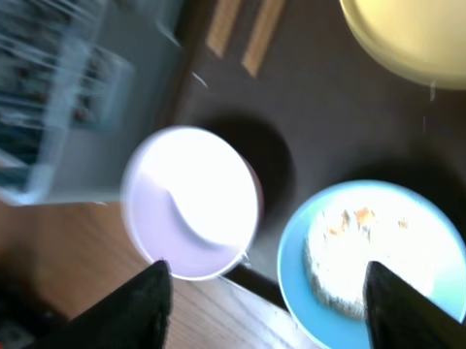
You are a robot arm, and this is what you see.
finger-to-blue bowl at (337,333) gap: 0.18 metres
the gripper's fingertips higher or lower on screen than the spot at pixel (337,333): higher
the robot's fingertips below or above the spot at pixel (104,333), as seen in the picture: above
